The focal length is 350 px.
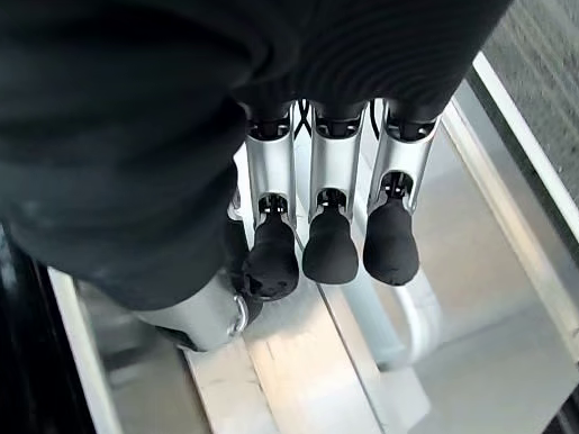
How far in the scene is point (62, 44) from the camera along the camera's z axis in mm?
44

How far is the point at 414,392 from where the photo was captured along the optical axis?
153mm

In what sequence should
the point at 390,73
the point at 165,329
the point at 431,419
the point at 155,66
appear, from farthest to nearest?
the point at 431,419
the point at 165,329
the point at 390,73
the point at 155,66

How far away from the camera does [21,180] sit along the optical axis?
2.14 inches

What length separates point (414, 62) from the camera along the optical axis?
7.1cm

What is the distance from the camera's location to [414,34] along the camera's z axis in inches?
2.52

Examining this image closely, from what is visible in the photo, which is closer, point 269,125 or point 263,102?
point 263,102

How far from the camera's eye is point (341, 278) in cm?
11.9

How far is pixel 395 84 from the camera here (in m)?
0.077

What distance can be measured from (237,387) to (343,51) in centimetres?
12.1

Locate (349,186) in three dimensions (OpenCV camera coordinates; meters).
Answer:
(0.024, -0.012, 0.139)

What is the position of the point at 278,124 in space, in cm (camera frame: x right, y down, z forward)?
(-0.3, -3.0, 11.8)

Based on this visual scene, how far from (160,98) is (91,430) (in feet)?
0.451

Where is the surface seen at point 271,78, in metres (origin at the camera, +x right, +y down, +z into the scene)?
(-0.003, -0.027, 0.072)

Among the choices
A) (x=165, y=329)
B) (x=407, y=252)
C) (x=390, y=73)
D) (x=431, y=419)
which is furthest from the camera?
(x=431, y=419)

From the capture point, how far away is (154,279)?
3.00 inches

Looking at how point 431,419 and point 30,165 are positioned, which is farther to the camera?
point 431,419

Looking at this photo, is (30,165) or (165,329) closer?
(30,165)

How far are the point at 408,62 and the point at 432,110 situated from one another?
0.091 feet

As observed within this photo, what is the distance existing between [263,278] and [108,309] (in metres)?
0.068

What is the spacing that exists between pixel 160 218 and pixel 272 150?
0.065m

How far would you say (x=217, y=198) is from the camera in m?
0.075

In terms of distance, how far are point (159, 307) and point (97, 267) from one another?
19 millimetres
